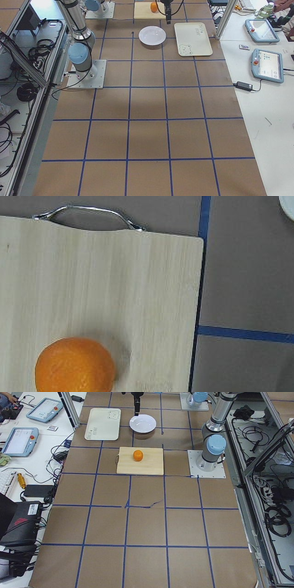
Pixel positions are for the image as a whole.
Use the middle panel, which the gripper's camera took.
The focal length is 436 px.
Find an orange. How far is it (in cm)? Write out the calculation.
Location: (74, 374)
Opposite edges: (35, 375), (116, 375)
Size in the image = 116 - 35 = 81 px
Actual size ~ 7.7 cm
Distance from the camera = focal length * actual size / size in the image = 436 * 7.7 / 81 = 41.4 cm
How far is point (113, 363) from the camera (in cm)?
44.8
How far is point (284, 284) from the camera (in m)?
0.46
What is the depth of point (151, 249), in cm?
45.3
